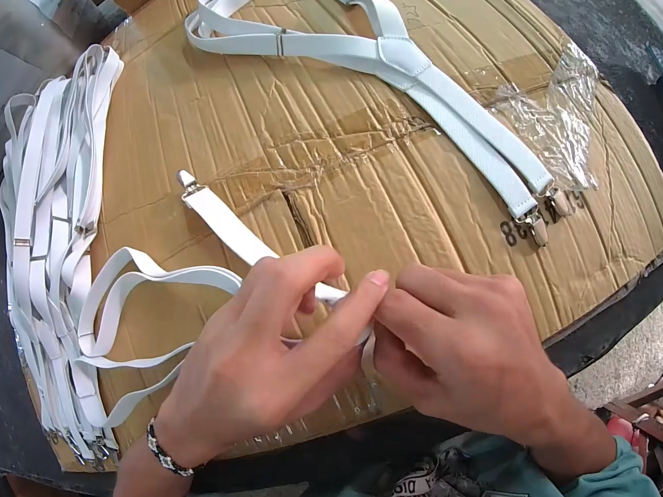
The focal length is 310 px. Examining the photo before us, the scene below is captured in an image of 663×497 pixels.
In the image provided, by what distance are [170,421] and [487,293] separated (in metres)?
0.20

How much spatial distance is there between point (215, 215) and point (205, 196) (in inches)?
1.07

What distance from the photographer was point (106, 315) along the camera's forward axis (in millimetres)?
251

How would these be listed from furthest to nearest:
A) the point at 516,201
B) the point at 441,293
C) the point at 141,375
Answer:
the point at 141,375 → the point at 516,201 → the point at 441,293

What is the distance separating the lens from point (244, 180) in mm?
271

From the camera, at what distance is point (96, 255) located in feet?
0.96

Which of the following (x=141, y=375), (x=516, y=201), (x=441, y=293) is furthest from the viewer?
(x=141, y=375)

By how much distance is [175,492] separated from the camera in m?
0.19

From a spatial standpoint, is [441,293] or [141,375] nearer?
[441,293]

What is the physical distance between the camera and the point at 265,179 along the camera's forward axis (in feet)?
0.88

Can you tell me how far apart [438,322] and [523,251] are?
140 millimetres

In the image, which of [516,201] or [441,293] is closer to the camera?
[441,293]

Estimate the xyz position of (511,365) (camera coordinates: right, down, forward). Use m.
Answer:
(0.083, 0.052, 0.117)

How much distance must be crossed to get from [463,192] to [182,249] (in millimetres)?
255

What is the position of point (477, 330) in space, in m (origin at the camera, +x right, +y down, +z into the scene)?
(0.062, 0.034, 0.117)

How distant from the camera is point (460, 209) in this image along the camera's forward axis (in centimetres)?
23.1

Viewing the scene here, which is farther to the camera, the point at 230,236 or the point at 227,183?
the point at 227,183

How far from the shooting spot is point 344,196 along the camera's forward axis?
250 mm

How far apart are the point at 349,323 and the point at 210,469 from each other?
0.26 metres

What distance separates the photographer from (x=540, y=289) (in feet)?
0.68

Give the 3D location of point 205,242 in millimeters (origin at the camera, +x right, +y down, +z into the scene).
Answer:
(-116, -7, 270)

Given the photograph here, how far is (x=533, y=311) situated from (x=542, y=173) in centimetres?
11.6

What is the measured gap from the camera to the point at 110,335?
0.26 metres
